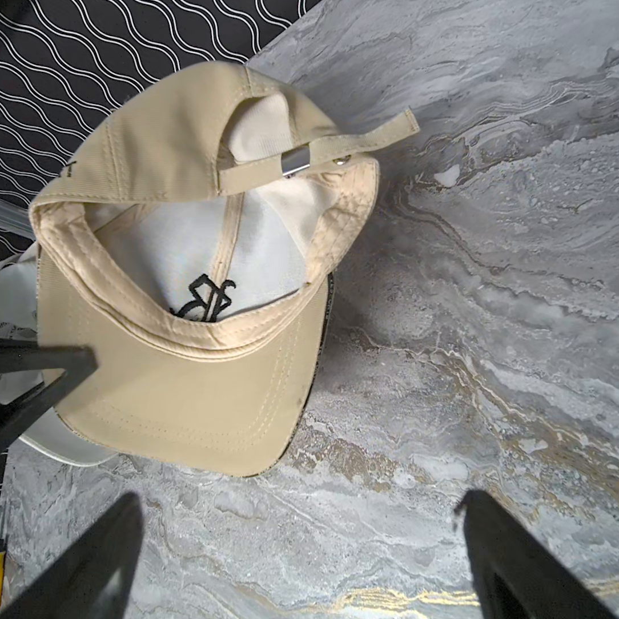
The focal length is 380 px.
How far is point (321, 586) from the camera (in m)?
0.307
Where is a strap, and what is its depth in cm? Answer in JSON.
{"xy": [333, 148], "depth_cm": 22.5}
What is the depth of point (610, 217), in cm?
26.0
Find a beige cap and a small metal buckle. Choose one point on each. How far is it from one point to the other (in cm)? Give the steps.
Beige cap: pixel (200, 216), depth ≈ 28.5 cm
Small metal buckle: pixel (295, 159), depth ≈ 23.1 cm
Difference across the image ≈ 7.6 cm
Depth difference = 28.5 - 23.1 = 5.4 cm
Distance = √(difference across the image² + depth difference²) = √(7.6² + 5.4²) = 9.3 cm
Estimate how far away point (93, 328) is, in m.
0.257
